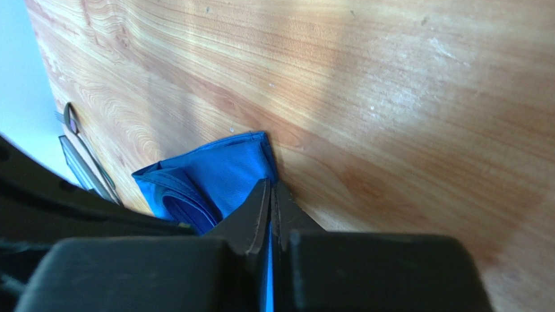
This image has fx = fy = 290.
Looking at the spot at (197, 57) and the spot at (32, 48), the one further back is the spot at (32, 48).
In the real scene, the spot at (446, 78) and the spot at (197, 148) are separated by 15 cm, point to point.
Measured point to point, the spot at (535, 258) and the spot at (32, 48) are 71 cm apart.
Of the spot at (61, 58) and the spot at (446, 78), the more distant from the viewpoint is the spot at (61, 58).
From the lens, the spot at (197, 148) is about 19 cm away.
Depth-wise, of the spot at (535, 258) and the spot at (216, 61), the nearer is the spot at (535, 258).
